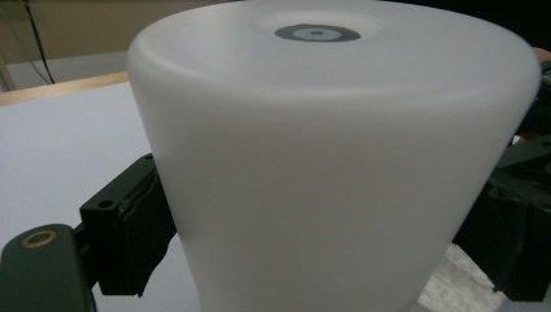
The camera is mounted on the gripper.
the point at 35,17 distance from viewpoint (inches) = 46
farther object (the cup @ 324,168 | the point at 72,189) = point at 72,189
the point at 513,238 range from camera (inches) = 3
